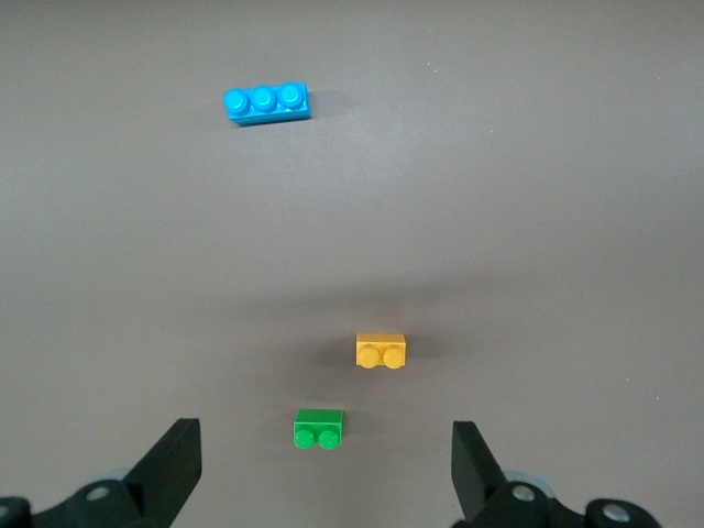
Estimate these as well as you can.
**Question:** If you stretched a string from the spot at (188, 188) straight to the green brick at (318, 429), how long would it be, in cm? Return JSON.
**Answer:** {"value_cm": 35.7}

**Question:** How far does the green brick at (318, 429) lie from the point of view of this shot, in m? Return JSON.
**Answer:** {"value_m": 0.564}

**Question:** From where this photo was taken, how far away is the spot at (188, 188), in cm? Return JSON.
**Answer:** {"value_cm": 54.5}

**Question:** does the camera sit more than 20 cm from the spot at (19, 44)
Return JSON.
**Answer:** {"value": true}

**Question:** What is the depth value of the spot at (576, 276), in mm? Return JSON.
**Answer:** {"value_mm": 557}

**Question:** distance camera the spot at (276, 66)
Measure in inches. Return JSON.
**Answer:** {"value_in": 20.4}

